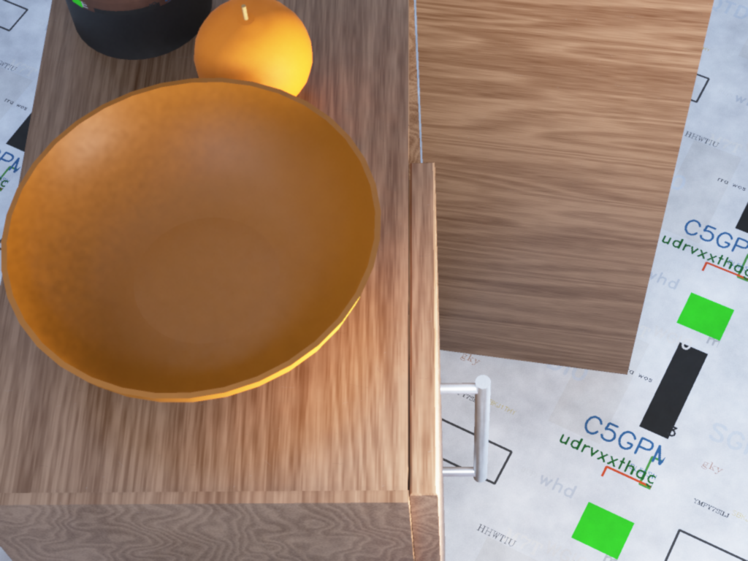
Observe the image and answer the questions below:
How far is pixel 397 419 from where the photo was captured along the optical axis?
69.3 centimetres

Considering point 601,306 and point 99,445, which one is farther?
point 601,306

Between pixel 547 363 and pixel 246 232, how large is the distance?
2.270 feet

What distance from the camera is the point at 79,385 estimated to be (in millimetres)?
714

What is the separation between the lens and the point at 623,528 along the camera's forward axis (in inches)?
51.12

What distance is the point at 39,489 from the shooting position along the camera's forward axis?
26.93 inches

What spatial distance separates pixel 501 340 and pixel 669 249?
23.0 centimetres

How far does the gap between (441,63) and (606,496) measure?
510mm

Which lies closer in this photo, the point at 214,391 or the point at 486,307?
the point at 214,391

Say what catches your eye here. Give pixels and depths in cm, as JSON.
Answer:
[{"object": "bowl", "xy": [191, 239], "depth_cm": 75.2}]

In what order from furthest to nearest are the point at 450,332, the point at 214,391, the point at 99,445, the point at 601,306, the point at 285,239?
the point at 450,332
the point at 601,306
the point at 285,239
the point at 99,445
the point at 214,391

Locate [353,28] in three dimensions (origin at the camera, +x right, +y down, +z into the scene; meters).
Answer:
(-0.013, -0.154, 0.830)

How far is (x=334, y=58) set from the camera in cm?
81.9

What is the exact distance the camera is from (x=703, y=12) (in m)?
0.919

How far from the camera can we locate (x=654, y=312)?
55.81 inches

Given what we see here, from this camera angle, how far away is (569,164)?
3.583 ft

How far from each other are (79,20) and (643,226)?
537 millimetres

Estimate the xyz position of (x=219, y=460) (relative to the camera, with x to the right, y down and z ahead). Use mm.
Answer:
(-78, 91, 687)
